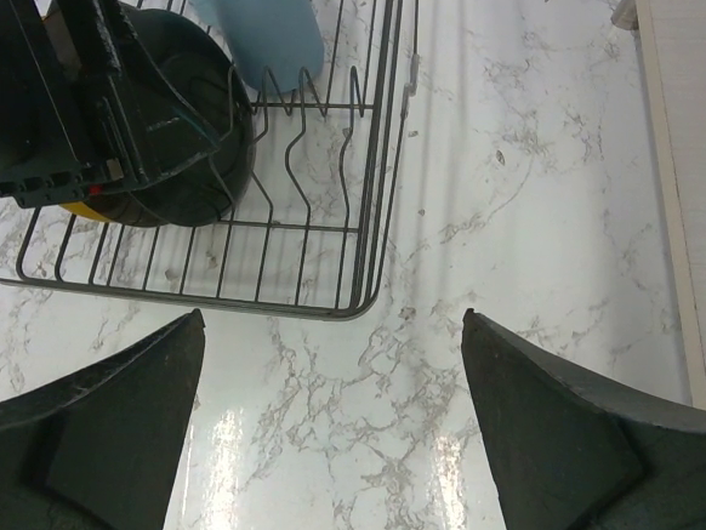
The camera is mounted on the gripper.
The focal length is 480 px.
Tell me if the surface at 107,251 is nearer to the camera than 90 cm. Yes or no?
yes
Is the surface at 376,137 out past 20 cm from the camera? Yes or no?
yes
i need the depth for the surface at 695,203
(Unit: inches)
11.9 in
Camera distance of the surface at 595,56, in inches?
16.3 in
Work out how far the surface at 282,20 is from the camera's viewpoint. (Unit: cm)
33.7 cm
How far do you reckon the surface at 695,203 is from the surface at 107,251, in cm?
43.2 cm
